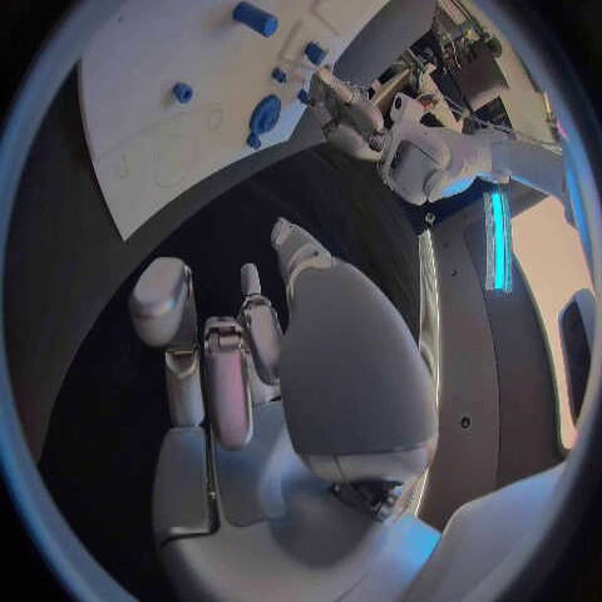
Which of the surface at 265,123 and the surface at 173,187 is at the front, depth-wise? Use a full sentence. Between the surface at 173,187 and the surface at 265,123, the nearer to the camera turns out to be the surface at 173,187.
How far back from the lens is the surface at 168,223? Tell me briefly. The depth at the surface at 168,223 is 22.3 centimetres.
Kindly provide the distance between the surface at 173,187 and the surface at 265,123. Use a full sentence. The straight-line distance between the surface at 173,187 and the surface at 265,123 is 15.8 centimetres.
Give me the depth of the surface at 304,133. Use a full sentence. The surface at 304,133 lies at roughly 40.2 centimetres from the camera.
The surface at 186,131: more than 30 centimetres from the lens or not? no
